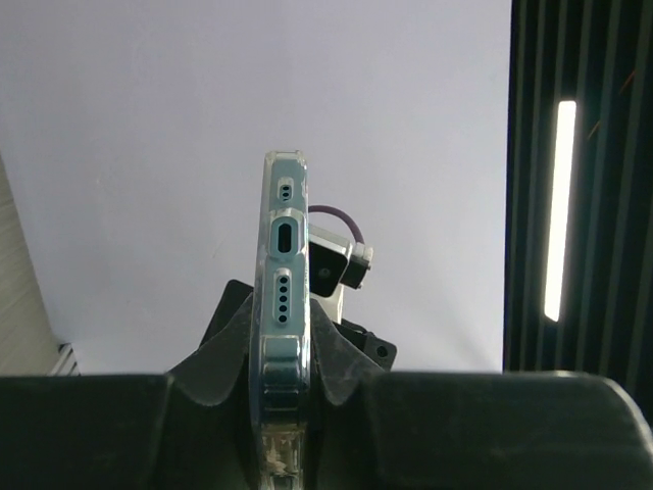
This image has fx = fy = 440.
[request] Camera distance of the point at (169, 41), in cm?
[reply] 71.5
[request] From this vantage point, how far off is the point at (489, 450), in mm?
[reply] 32
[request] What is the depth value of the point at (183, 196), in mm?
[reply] 792
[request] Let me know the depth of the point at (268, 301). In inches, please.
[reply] 3.7
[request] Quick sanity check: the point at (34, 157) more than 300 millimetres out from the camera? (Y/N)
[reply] Y
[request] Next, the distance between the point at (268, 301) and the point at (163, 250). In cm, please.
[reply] 77.7
